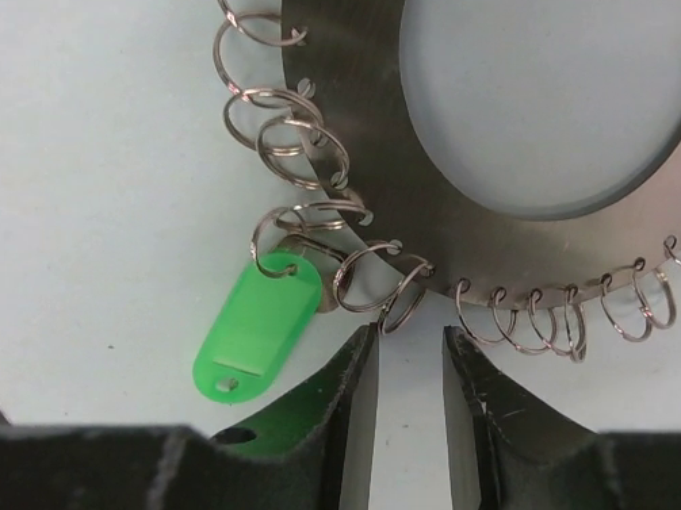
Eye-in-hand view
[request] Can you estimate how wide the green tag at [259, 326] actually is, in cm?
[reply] about 2.1 centimetres
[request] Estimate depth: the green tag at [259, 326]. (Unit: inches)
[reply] about 5.5 inches
